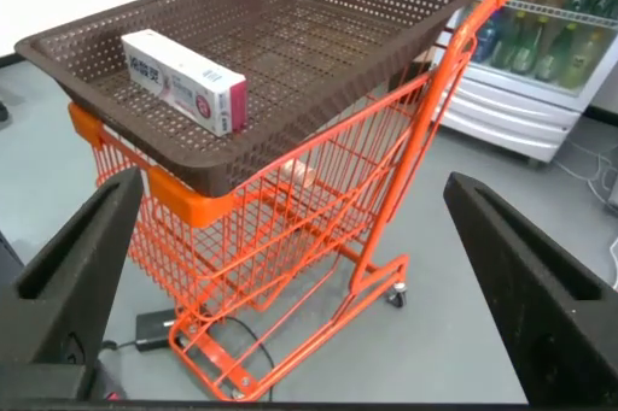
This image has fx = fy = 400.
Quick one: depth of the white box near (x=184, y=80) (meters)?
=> 0.409m or so.
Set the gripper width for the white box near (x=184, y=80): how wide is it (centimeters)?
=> Maybe 6.6cm.
